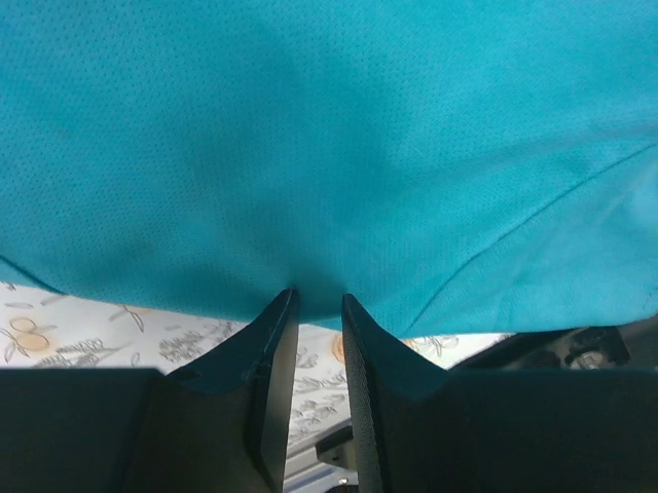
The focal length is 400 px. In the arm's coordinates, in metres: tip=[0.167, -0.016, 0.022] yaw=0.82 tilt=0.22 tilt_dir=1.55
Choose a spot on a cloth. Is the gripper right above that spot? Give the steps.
Cloth: at (444, 161)
Going straight down, the gripper lands at: (314, 284)
Gap right in the image ≈ 0.044 m
Gap up in the image ≈ 0.047 m
Image right, in the arm's axes = (cos(yaw), sin(yaw)) = (cos(0.82), sin(0.82)) = (0.682, 0.731)
Image up, in the arm's axes = (-sin(yaw), cos(yaw)) = (-0.731, 0.682)
Move = gap right × image right + gap up × image up = 0.044 × (0.682, 0.731) + 0.047 × (-0.731, 0.682) = (-0.004, 0.064) m
Target = tip + move = (0.167, -0.016) + (-0.004, 0.064) = (0.163, 0.048) m
Length of the move = √((-0.004)² + 0.064²) = 0.064 m
Lined up (within 0.02 m)? 0.064 ≥ 0.02, so no
